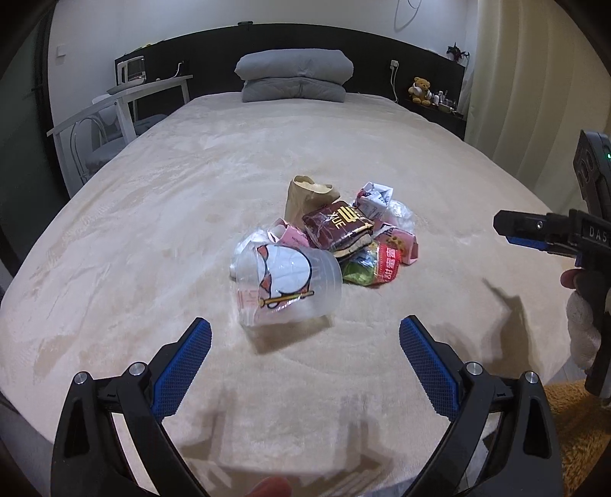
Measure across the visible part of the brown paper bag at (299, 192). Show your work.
Physical size ≈ 4.2 cm
Opposite edges: (290, 182), (316, 210)
Size in the image = √((316 - 290)² + (210 - 182)²) = 38 px
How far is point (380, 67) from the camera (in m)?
1.390
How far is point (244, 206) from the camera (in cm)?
33.1
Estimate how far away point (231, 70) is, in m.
1.303
